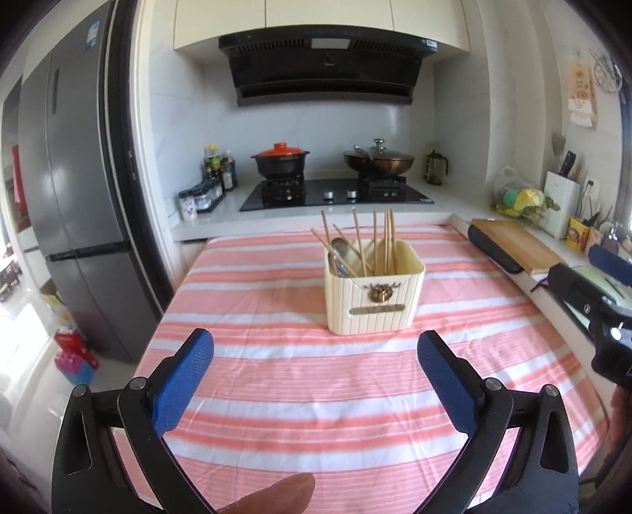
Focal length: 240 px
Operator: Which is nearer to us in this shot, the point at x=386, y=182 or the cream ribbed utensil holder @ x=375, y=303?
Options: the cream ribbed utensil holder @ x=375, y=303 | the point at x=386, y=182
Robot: the cream ribbed utensil holder @ x=375, y=303
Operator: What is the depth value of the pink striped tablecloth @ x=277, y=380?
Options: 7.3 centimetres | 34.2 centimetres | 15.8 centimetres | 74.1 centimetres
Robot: 34.2 centimetres
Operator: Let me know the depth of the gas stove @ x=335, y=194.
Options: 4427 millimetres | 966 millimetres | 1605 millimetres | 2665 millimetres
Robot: 966 millimetres
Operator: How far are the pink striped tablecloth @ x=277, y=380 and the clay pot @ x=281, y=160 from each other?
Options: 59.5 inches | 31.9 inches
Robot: 31.9 inches
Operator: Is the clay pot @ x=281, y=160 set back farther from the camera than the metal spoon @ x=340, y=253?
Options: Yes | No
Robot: Yes
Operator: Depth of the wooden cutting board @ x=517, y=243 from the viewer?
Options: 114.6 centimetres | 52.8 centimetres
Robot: 52.8 centimetres
